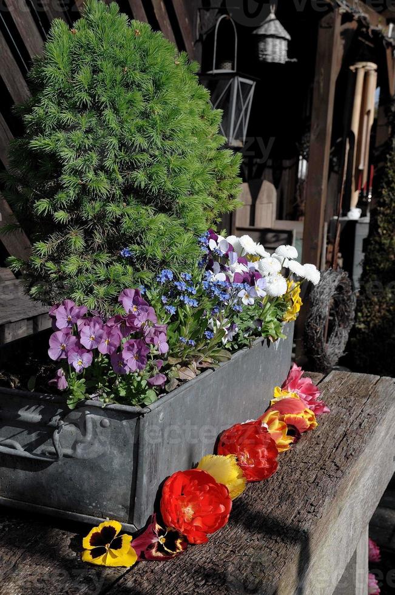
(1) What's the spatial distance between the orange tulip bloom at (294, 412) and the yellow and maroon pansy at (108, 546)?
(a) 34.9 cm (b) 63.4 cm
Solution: a
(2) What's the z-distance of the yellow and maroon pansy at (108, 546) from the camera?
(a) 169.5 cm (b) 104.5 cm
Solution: b
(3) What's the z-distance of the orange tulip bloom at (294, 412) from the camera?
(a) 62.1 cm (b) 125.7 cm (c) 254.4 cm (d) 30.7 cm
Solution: b
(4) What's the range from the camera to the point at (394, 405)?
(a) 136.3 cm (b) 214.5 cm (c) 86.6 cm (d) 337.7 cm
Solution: a
